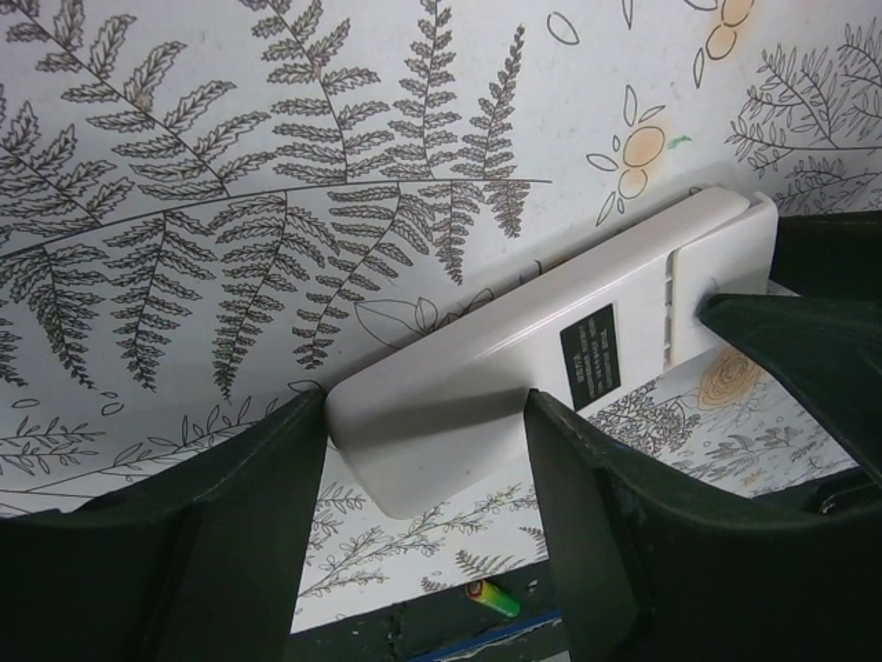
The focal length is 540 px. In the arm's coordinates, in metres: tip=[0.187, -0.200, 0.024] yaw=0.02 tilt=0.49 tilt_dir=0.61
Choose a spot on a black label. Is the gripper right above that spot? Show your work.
Black label: at (586, 341)
Going straight down, the gripper lands at: (425, 401)
Offset right in the image ≈ 0.044 m
Offset up in the image ≈ 0.013 m
Image right, in the arm's axes = (cos(yaw), sin(yaw)) = (cos(0.02), sin(0.02)) = (1.000, 0.020)
Image up, in the arm's axes = (-sin(yaw), cos(yaw)) = (-0.020, 1.000)
Move = offset right × image right + offset up × image up = 0.044 × (1.000, 0.020) + 0.013 × (-0.020, 1.000) = (0.044, 0.014) m
New position = tip + move = (0.187, -0.200) + (0.044, 0.014) = (0.231, -0.186) m
Distance to move = √(0.044² + 0.014²) = 0.046 m
Lined up (within 0.02 m)? 0.046 ≥ 0.02, so no
